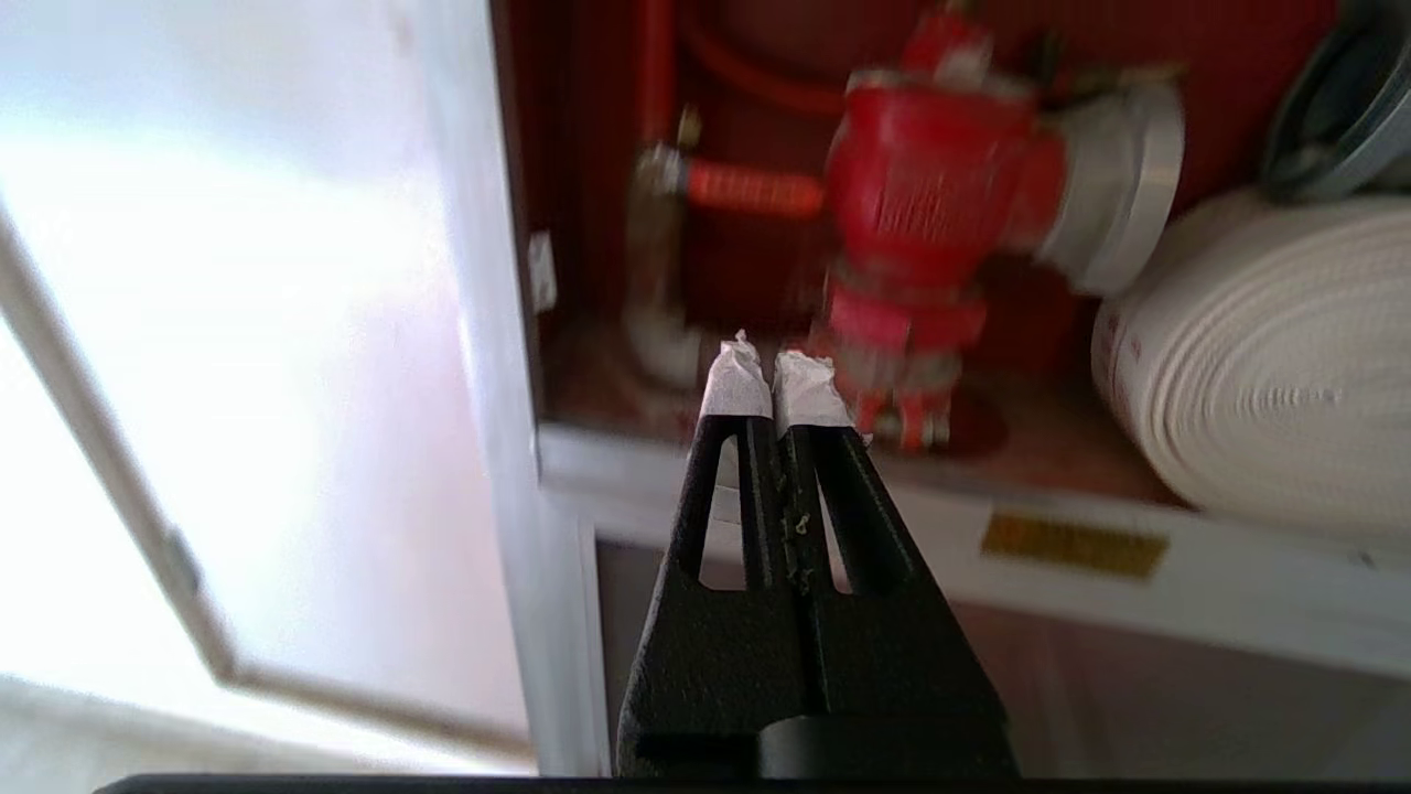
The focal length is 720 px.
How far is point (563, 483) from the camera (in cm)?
44.5
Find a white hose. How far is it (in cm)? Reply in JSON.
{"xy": [1251, 343], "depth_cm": 34.4}
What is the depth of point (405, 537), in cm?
86.0
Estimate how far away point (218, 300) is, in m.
0.714
